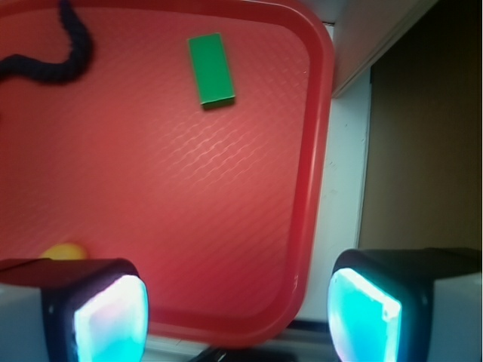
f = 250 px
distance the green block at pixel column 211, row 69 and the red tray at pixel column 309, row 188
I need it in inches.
5.4 inches
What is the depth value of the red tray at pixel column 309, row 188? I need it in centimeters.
21.2 centimeters
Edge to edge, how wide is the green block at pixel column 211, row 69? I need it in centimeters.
3.2 centimeters
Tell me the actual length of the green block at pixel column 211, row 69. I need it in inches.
2.7 inches
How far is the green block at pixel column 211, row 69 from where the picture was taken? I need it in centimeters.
22.3 centimeters
